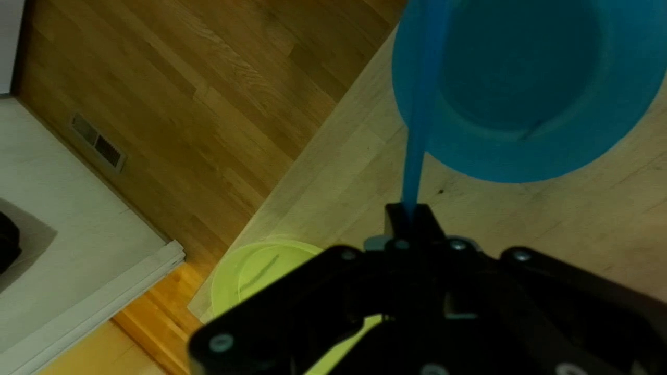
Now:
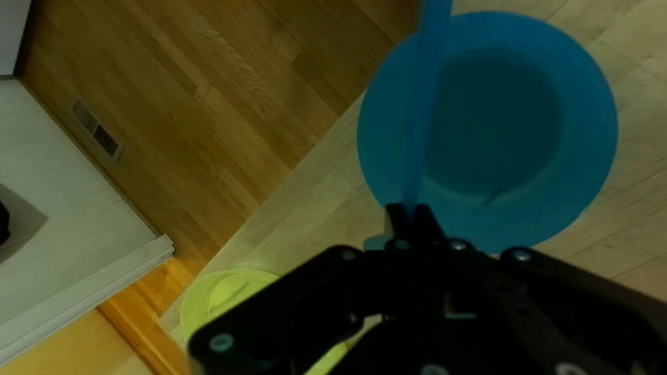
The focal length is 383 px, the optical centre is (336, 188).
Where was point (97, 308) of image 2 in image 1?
[111, 320]
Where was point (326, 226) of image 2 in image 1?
[357, 185]
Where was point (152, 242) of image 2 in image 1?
[163, 249]
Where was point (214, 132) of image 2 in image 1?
[216, 132]
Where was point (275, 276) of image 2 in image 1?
[307, 244]
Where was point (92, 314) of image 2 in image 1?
[107, 326]
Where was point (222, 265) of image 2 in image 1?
[249, 240]
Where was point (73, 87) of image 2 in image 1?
[70, 100]
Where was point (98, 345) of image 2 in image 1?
[116, 357]
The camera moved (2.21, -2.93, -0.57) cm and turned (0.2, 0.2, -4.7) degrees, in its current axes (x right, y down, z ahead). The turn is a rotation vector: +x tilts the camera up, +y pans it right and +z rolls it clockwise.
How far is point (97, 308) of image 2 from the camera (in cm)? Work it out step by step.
Same point in image 1: (111, 320)
Lens distortion: small
Corrected for the turn = (111, 320) rotated by (-0.2, -0.2, 4.7) degrees = (99, 303)
Disparity in y = 303 - 308 = -5 px, too small to triangulate
Depth: about 230.5 cm
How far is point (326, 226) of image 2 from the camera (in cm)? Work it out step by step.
Same point in image 1: (357, 185)
Lens distortion: small
Corrected for the turn = (357, 185) rotated by (-0.2, -0.2, 4.7) degrees = (356, 188)
Disparity in y = 188 - 226 = -38 px
Pixels from centre = 188 - 188 = 0 px
Depth = (focal length * move down - pixels from centre * move ahead) / disparity = (383 * (-2.93) - 0 * (-0.57)) / (-38) = (-1122.19 - 0) / (-38) = -1122.19 / (-38) = 29.5 cm
